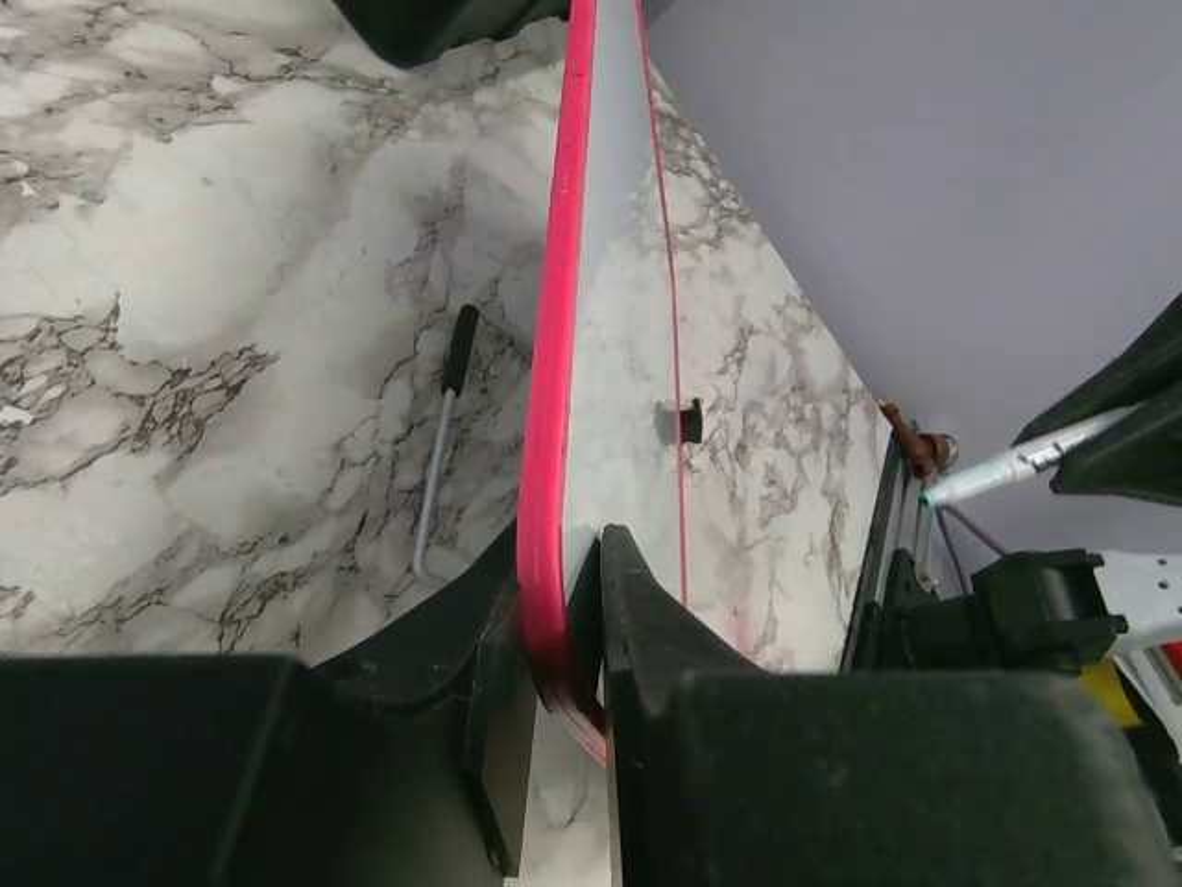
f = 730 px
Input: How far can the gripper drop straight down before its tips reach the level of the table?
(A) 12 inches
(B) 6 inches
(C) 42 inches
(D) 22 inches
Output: (B)
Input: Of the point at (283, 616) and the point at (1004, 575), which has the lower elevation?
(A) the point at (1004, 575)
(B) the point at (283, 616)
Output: (B)
